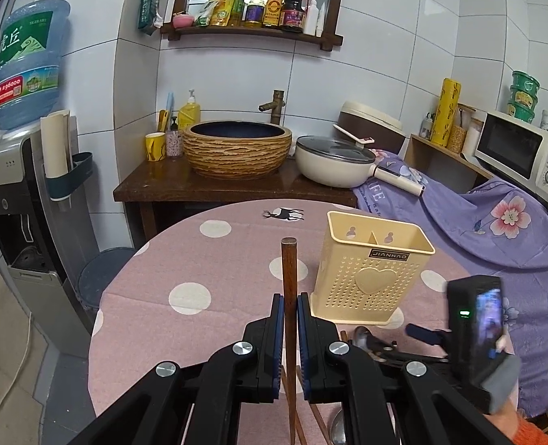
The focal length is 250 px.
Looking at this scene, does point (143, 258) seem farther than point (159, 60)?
No

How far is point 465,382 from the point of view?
11.7 cm

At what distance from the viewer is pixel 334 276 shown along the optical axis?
0.301 metres

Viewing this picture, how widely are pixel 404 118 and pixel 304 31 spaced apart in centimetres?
68.3

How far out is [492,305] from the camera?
14.0 cm

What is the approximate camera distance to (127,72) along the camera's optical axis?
616mm

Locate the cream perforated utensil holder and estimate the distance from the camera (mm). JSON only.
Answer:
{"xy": [371, 278], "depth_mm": 296}

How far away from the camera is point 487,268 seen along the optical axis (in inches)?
21.85

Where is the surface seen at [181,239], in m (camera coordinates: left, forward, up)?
(0.193, 0.493, -0.034)

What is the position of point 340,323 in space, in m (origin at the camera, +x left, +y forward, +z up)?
(-0.101, 0.349, -0.154)

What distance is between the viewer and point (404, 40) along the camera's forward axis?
86.7cm

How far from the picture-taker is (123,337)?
28.3cm

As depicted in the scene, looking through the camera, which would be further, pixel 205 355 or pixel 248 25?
pixel 248 25

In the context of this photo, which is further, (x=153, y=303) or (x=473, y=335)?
(x=153, y=303)

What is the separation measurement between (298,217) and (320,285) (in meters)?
0.309

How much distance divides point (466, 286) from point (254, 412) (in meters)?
0.255

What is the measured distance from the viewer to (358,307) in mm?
332

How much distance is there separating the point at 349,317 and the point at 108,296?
0.393 meters
